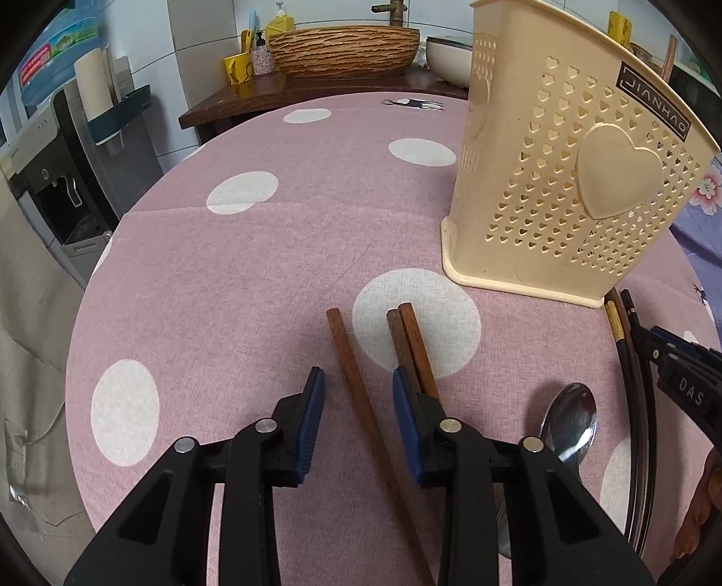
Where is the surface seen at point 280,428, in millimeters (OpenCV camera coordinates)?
(-24, 40, 73)

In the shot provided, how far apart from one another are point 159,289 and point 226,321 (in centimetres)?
7.0

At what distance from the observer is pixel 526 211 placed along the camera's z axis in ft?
0.366

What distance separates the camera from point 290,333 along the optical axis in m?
0.143

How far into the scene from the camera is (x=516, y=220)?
0.118 meters

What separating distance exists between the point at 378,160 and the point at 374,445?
23.9cm

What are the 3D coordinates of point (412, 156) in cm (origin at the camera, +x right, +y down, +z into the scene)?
(5.2, -14.0, 25.6)

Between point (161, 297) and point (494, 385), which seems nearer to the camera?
point (494, 385)

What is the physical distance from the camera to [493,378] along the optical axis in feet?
0.414

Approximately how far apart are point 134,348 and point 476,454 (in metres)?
0.193

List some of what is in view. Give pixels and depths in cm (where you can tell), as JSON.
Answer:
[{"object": "steel spoon", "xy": [571, 419], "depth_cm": 8.9}, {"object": "ribbed wooden basin", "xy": [342, 47]}, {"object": "water dispenser", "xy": [44, 179]}, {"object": "cream utensil holder", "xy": [564, 179], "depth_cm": 8.9}, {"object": "single brown chopstick", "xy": [347, 355], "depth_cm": 13.3}, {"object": "pink dotted tablecloth", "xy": [269, 269], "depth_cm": 16.9}]

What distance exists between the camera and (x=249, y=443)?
6.5 cm

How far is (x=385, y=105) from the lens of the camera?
1.205 feet

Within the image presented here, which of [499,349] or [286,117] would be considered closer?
[499,349]

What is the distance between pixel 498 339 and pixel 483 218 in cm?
6.6

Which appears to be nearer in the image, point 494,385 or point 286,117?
point 494,385

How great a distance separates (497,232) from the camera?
0.415 ft

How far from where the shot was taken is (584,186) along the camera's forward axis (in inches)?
3.42
